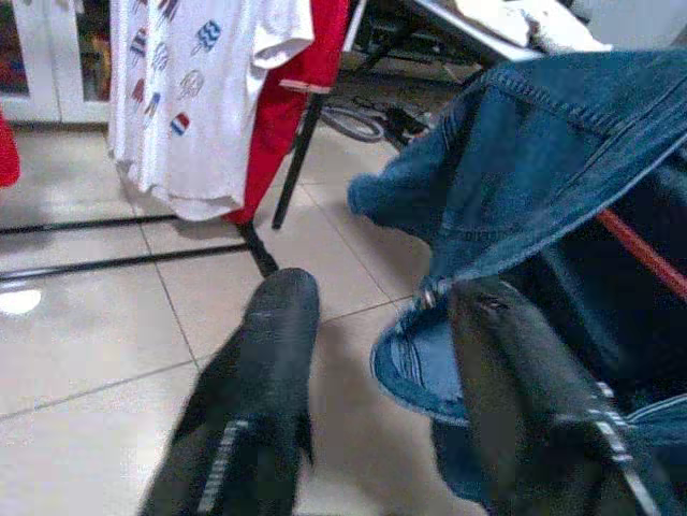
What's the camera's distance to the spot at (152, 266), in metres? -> It's roughly 0.955m from the lens.
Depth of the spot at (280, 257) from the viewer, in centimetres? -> Close to 109.6cm.
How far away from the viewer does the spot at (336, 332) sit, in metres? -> Somewhere near 0.982m.
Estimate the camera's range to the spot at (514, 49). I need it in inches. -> It's 25.0in away.
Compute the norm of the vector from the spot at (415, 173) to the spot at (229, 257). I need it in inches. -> It comes to 28.5in.
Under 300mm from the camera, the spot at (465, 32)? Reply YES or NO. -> NO.
